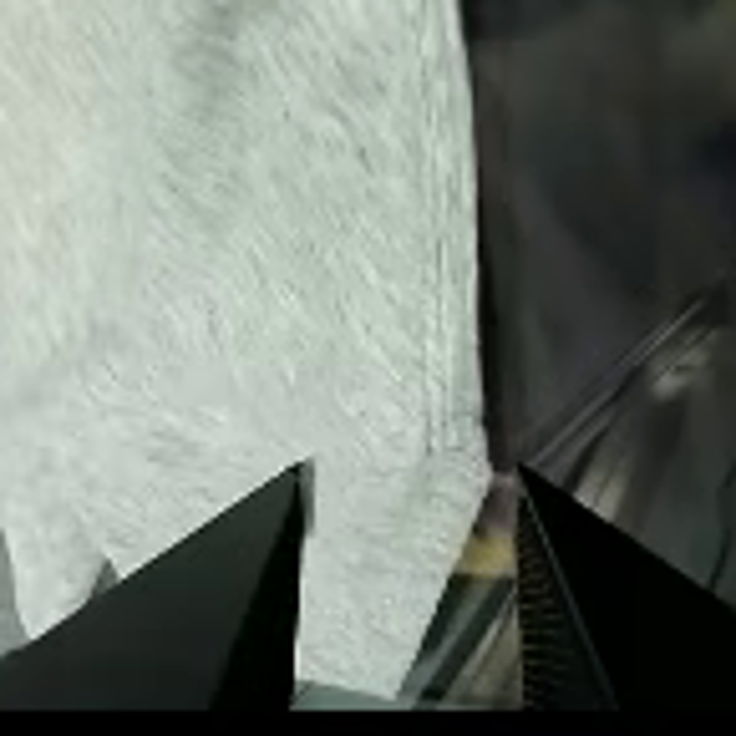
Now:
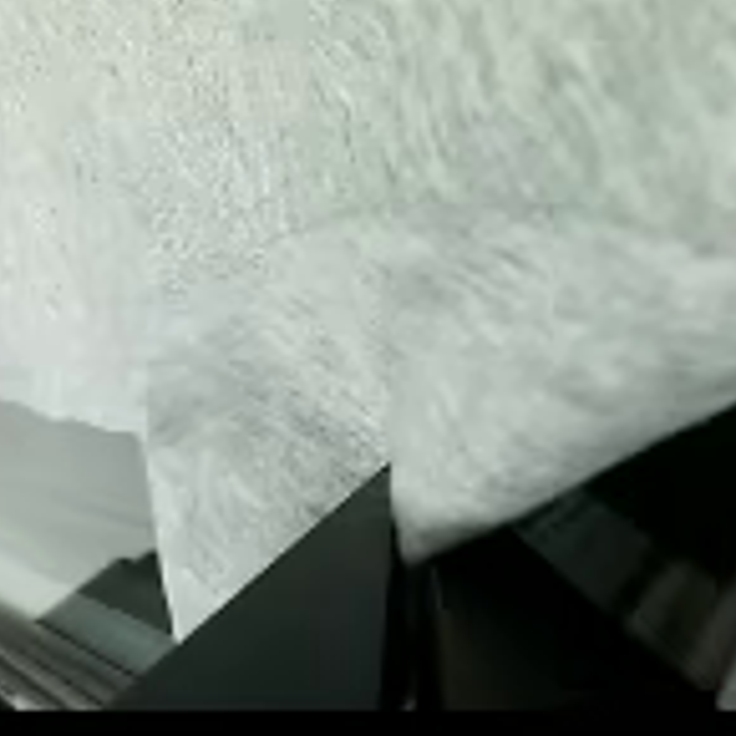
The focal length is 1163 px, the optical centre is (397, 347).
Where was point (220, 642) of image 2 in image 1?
on the gripper
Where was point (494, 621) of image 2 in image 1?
on the gripper
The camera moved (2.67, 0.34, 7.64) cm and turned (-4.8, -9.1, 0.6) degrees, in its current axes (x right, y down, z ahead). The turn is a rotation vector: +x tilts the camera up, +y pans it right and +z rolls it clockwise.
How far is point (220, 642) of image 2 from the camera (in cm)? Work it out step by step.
Same point in image 1: it moves with the camera, so can't triangulate
Depth by eye ≈ 13.3 cm
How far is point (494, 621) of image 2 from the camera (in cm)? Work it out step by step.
Same point in image 1: it moves with the camera, so can't triangulate
Depth by eye ≈ 13.9 cm
